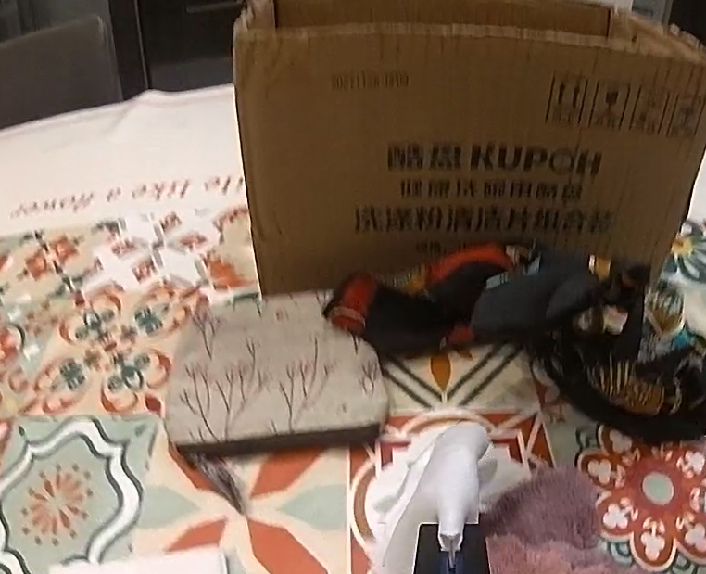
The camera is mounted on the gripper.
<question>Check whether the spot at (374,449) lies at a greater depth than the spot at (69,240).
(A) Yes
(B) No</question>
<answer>B</answer>
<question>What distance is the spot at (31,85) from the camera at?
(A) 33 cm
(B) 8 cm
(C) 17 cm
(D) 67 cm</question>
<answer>D</answer>
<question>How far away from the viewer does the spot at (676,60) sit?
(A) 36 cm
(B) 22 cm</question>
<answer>B</answer>
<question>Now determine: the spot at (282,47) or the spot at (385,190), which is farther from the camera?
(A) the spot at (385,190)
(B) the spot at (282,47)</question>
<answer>A</answer>
